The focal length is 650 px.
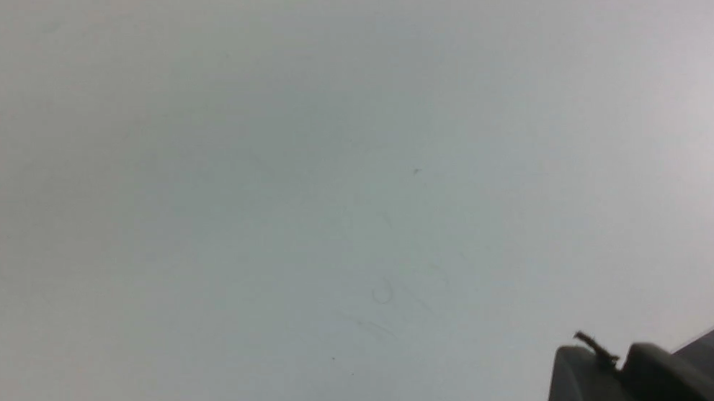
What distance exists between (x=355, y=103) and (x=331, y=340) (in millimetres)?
122

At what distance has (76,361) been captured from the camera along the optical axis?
291mm

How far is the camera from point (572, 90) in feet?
1.179

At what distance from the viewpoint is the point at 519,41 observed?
36.1 cm

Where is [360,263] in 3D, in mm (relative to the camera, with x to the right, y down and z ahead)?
(2, 31, 320)

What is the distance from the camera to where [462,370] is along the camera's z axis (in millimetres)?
315

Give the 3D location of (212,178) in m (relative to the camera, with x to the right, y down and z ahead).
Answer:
(-0.070, -0.011, 0.319)

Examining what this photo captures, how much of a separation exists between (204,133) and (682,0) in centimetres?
28.3

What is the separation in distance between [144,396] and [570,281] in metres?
0.216

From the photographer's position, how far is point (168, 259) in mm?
307

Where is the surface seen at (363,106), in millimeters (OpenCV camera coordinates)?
(3, -49, 339)

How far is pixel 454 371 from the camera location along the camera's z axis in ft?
1.029

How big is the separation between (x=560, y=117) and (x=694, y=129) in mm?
79

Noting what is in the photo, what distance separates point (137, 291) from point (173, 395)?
0.167 feet

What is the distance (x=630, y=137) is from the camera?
358mm

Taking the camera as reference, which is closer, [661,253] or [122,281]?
[122,281]

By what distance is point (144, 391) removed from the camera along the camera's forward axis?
292mm

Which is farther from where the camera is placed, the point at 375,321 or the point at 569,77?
the point at 569,77

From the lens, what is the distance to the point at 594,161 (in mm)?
352

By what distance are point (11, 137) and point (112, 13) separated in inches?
3.09

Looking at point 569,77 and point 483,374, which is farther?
point 569,77
